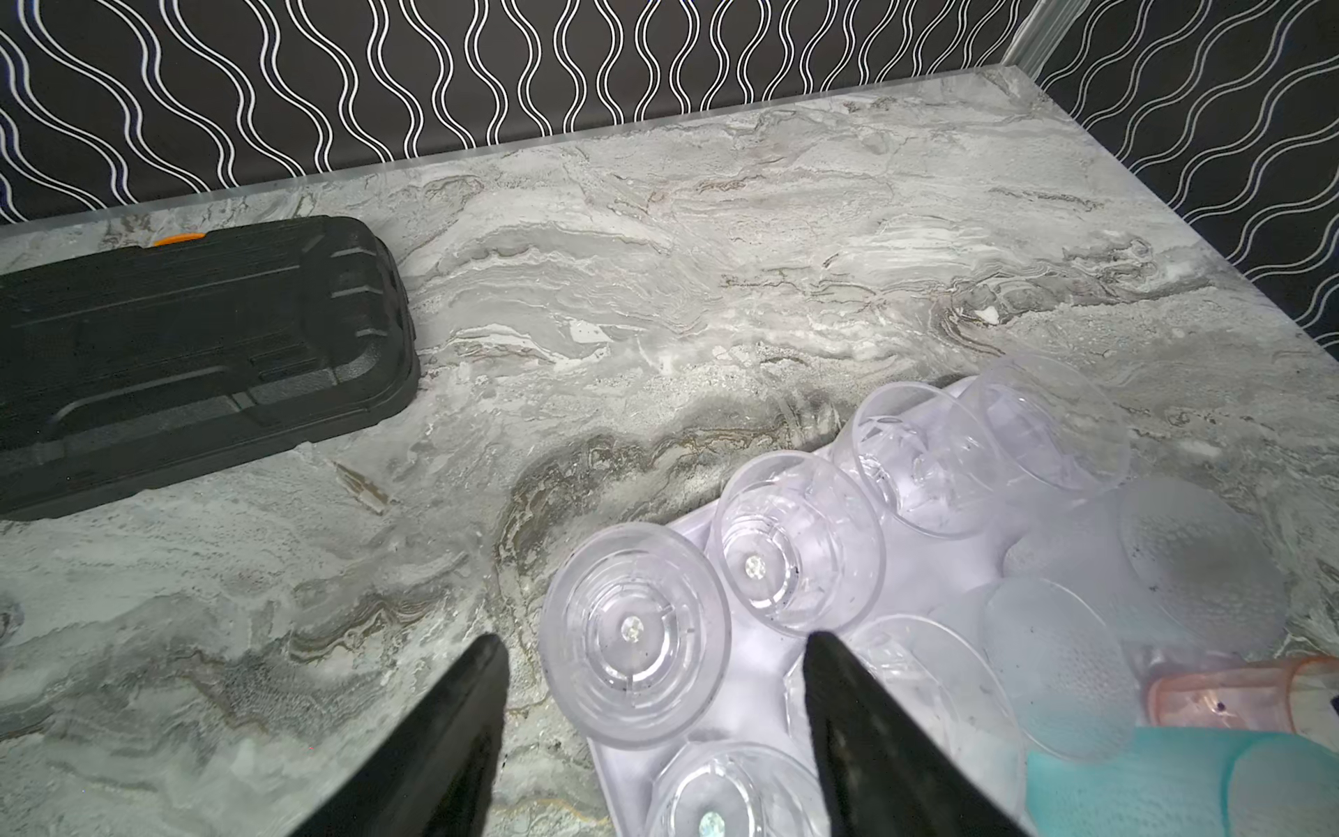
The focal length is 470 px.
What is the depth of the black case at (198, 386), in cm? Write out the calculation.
Actual size ≈ 14.0 cm
Edges: (167, 246), (217, 469)
Size in the image = √((217 − 167)² + (469 − 246)²) = 229 px
Depth = focal length × actual size / size in the image = 470 × 14.0 / 229 = 28.7 cm
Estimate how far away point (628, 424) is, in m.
0.35
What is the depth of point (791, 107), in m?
0.54
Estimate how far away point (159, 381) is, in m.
0.26
